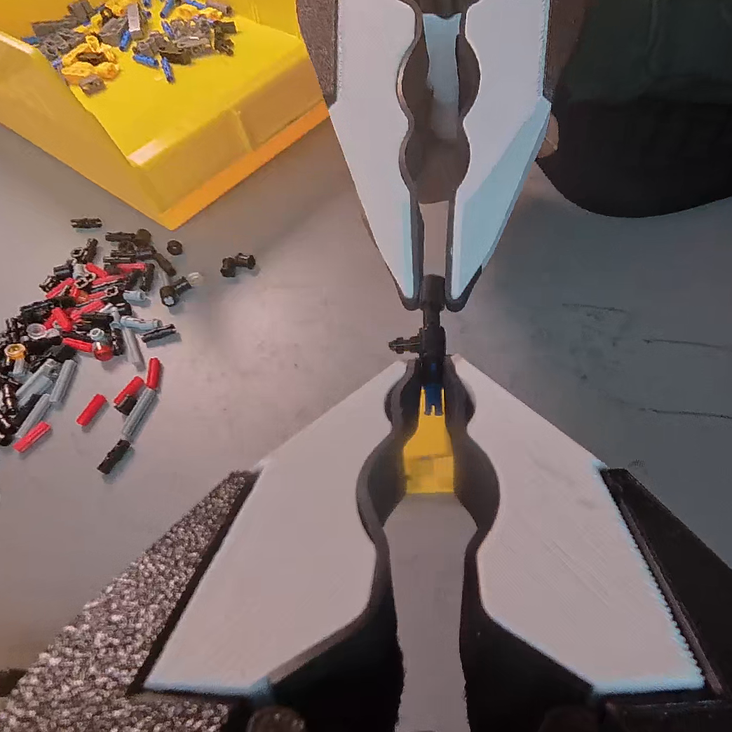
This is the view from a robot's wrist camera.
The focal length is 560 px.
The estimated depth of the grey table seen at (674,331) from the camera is 24.3 centimeters.
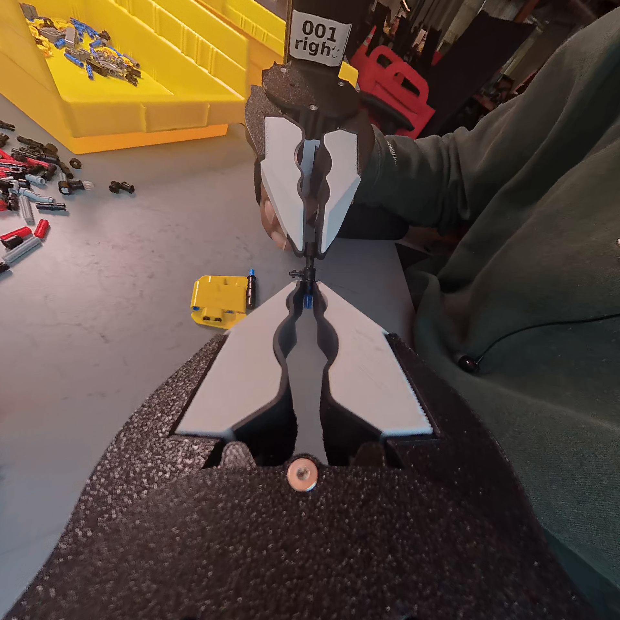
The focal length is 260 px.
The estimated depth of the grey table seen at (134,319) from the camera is 17.3 centimeters.
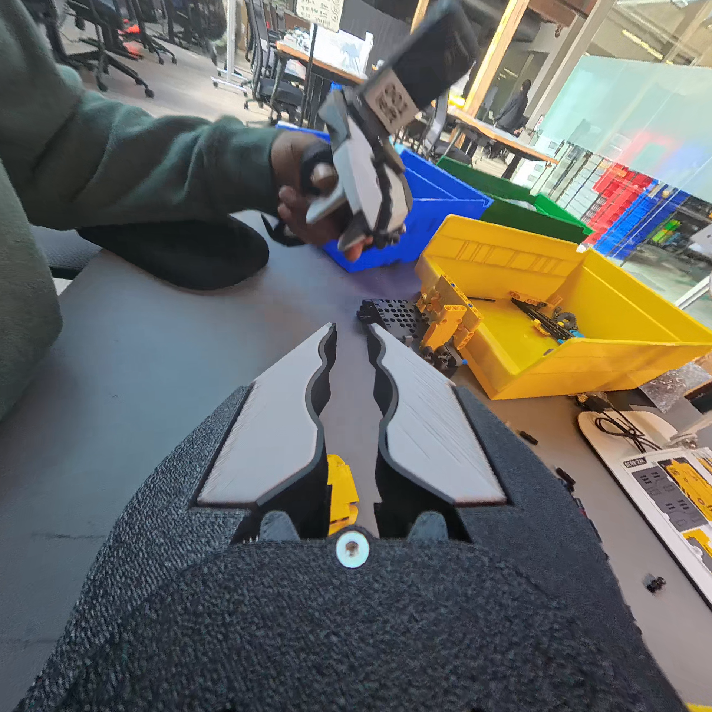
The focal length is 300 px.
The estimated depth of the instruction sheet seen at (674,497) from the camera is 27.5 centimeters.
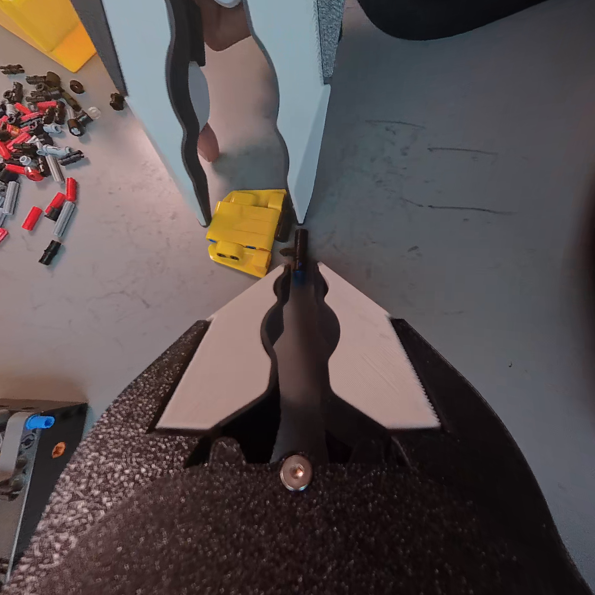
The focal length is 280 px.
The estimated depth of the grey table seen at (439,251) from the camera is 14.8 centimeters.
